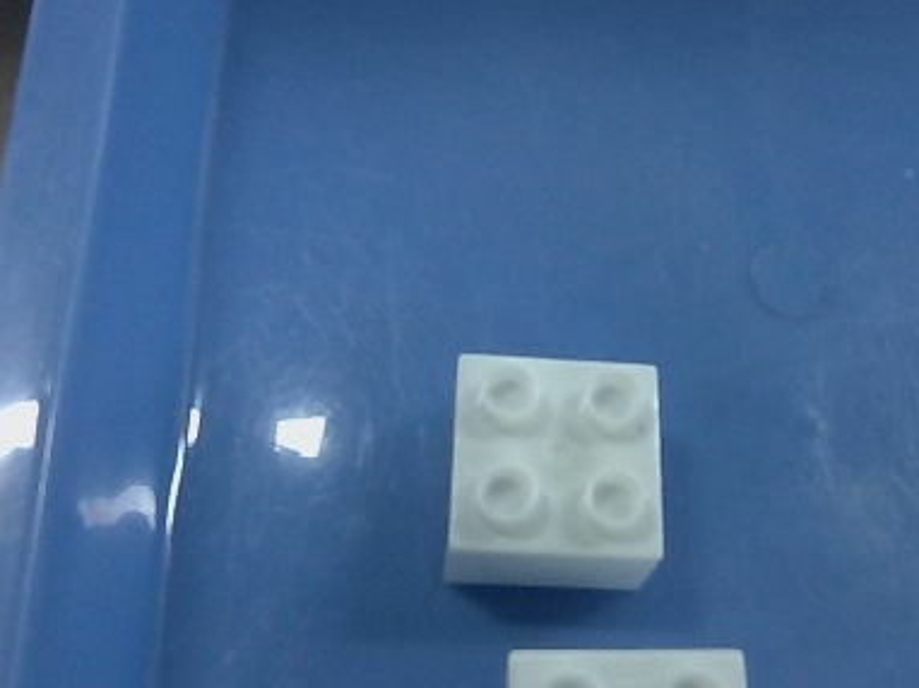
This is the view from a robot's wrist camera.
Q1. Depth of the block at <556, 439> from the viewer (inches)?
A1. About 6.7 inches from the camera.

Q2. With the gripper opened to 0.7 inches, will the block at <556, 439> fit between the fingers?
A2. no

